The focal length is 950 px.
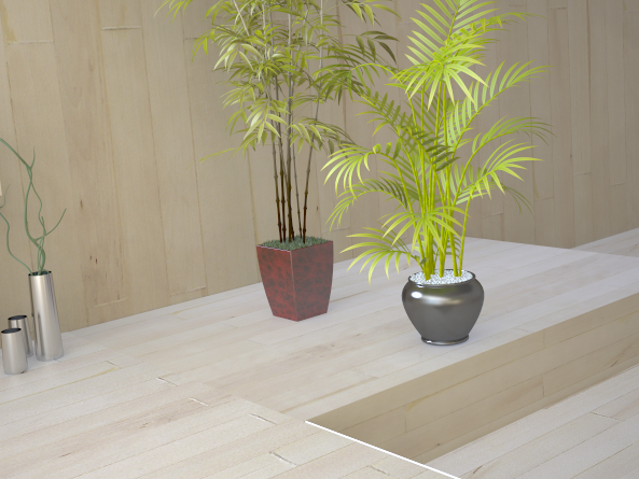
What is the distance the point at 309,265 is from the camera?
3.38 m

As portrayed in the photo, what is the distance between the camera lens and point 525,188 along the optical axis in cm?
519

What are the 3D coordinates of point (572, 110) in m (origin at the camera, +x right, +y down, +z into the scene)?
(1.43, -0.73, 5.40)

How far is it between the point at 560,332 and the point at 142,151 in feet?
5.46

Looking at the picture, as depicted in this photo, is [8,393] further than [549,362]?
No

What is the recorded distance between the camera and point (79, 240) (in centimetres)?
348

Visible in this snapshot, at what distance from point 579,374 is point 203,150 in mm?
1659

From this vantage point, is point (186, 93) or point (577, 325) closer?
point (577, 325)

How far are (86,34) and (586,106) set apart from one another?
10.3 ft

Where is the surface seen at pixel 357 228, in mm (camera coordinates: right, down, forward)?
(173, -50, 4394)

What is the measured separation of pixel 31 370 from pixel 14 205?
0.62 m

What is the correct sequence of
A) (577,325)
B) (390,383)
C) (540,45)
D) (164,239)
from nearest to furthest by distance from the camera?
(390,383) < (577,325) < (164,239) < (540,45)

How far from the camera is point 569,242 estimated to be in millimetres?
5502

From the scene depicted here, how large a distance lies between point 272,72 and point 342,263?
1.24 metres

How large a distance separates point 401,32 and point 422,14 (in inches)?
58.7

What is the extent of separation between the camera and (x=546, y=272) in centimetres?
385

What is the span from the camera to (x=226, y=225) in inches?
154

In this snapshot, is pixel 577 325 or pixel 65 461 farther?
pixel 577 325

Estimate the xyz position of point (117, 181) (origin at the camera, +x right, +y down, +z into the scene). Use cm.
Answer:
(-76, -22, 356)

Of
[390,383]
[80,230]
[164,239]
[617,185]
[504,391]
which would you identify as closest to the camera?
[390,383]

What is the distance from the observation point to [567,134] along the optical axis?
5.39 m

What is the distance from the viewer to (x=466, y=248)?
14.6 ft

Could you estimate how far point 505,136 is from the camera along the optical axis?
16.5 ft
